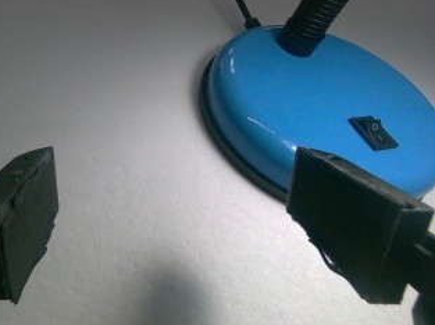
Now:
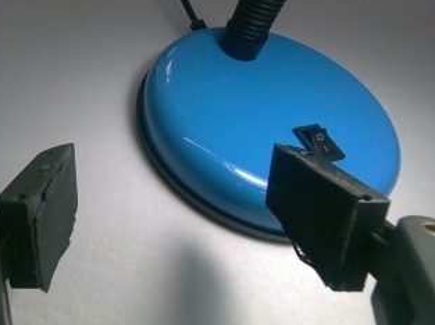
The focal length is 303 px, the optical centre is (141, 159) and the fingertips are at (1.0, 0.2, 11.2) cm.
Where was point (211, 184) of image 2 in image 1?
[272, 159]
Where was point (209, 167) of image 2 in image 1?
[268, 143]
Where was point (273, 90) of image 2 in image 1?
[328, 84]
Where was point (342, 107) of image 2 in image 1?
[394, 103]
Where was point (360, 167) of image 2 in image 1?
[413, 156]
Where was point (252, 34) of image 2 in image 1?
[310, 31]
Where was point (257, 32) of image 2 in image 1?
[316, 30]
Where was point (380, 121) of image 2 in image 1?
[430, 118]
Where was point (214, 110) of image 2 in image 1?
[275, 98]
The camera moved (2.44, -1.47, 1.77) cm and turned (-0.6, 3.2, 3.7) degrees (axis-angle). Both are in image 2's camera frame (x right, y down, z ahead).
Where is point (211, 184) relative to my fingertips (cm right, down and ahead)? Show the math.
Same point in image 1: (272, 159)
Lens distortion: small
With the camera's turn undone = (272, 159) rotated by (0.6, -3.2, -3.7) degrees = (252, 148)
Disparity in x = 252 - 211 = 41 px
Pixels from centre = 252 - 141 = 111 px
Depth = (focal length * move right - pixels from centre * move ahead) / disparity = (303 * 2.44 - 111 * 1.77) / 41 = (739.32 - 196.47) / 41 = 542.85 / 41 = 13.2 cm
Right of the camera = (x - centre x) * depth / focal length = (211 - 141) * 13.2 / 303 = 3.0 cm
Down from the camera = (y - centre y) * depth / focal length = (184 - 159) * 13.2 / 303 = 1.1 cm
From the fingertips = (right, down, depth) - fingertips = (3.0, 1.1, 13.2) - (1.0, 0.2, 11.2) = (2.0, 0.9, 2.0) cm
Between the fingers? no
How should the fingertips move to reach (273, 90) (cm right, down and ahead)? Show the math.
Same point in image 1: (328, 84)
Lens distortion: small
With the camera's turn undone = (328, 84) rotated by (0.6, -3.2, -3.7) degrees = (301, 72)
Disparity in x = 301 - 273 = 28 px
Pixels from centre = 301 - 141 = 160 px
Depth = (focal length * move right - pixels from centre * move ahead) / disparity = (303 * 2.44 - 160 * 1.77) / 28 = (739.32 - 283.2) / 28 = 456.12 / 28 = 16.3 cm
Right of the camera = (x - centre x) * depth / focal length = (273 - 141) * 16.3 / 303 = 7.1 cm
Down from the camera = (y - centre y) * depth / focal length = (90 - 159) * 16.3 / 303 = -3.7 cm
From the fingertips = (right, down, depth) - fingertips = (7.1, -3.7, 16.3) - (1.0, 0.2, 11.2) = (6.1, -3.9, 5.1) cm
Between the fingers? no
